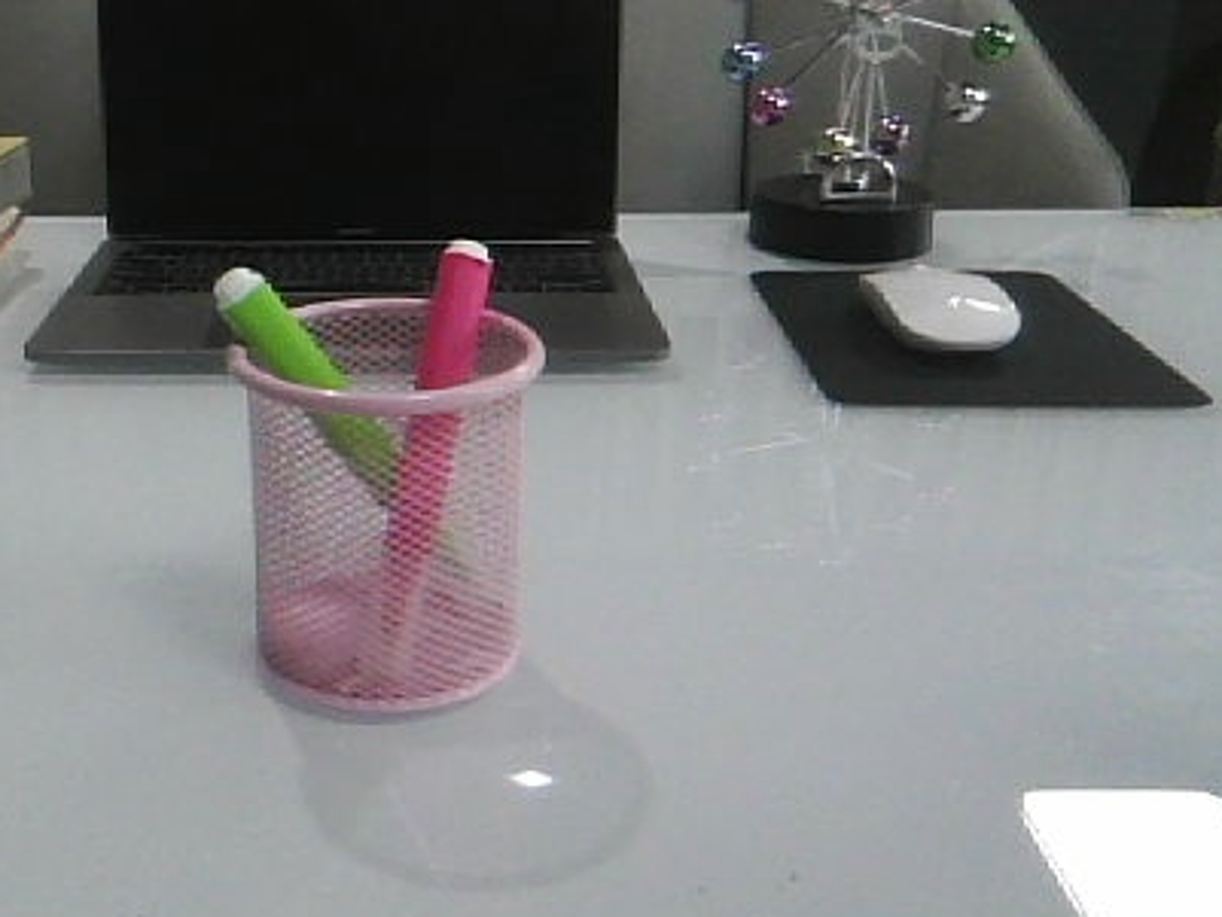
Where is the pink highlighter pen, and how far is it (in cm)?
(455, 330), 44.4 cm
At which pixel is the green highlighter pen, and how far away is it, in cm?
(239, 297), 42.0 cm
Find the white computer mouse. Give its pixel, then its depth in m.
(934, 306), 0.702 m
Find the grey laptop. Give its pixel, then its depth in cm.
(315, 86), 86.6 cm
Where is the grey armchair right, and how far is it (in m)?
(748, 44), 1.142 m
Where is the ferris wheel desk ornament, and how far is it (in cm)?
(845, 199), 88.0 cm
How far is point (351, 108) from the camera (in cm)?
86.9
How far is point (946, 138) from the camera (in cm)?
108.2
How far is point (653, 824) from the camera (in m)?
0.388
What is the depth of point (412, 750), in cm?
42.1
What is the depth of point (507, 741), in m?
0.423
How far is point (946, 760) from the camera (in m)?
0.414
